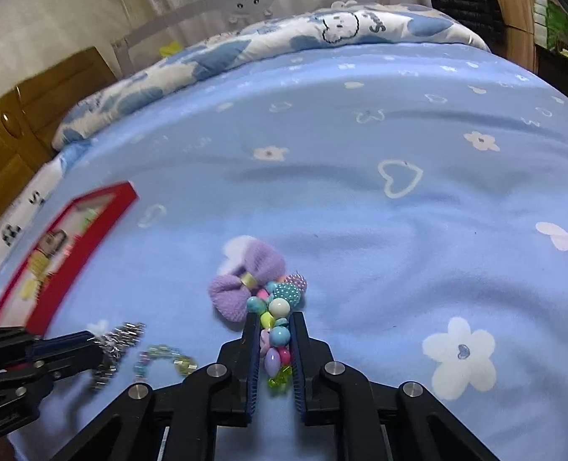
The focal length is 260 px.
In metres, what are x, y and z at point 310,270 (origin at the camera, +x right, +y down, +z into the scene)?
(0.016, 0.024, 0.152)

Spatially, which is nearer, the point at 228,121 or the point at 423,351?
the point at 423,351

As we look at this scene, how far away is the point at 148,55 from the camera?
1.245 m

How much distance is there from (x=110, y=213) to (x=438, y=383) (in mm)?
343

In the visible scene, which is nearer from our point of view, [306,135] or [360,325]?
[360,325]

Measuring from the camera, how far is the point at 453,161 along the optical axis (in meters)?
0.193

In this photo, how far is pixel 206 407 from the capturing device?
0.055 m

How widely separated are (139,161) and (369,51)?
672 millimetres

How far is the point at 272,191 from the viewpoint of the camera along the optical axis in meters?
0.220

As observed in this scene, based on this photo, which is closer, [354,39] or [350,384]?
[350,384]

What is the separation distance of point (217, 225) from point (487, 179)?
0.238 meters

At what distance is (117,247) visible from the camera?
0.231 metres

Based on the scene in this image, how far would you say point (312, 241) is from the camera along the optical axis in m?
0.168

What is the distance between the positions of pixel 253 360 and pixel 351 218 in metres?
0.120

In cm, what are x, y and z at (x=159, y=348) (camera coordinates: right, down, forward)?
(-7.9, 7.4, 13.7)

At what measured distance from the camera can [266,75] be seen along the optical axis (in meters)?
0.568

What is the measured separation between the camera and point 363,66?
0.463 meters
